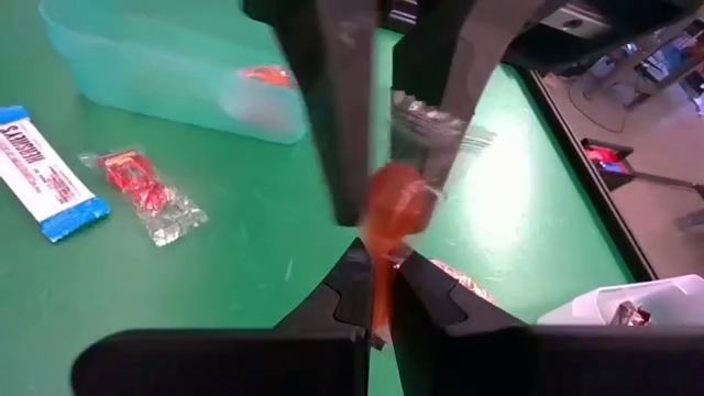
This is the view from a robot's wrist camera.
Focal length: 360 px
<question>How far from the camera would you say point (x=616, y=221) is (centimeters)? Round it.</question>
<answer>43 centimeters.</answer>
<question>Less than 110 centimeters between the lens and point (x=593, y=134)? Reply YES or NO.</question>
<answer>NO.</answer>
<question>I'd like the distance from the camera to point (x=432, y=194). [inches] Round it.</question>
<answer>4 inches.</answer>
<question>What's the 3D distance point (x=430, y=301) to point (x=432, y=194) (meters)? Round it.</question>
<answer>0.03 meters.</answer>
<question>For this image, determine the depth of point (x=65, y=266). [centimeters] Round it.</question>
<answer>20 centimeters.</answer>
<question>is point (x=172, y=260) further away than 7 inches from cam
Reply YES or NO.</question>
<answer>YES.</answer>
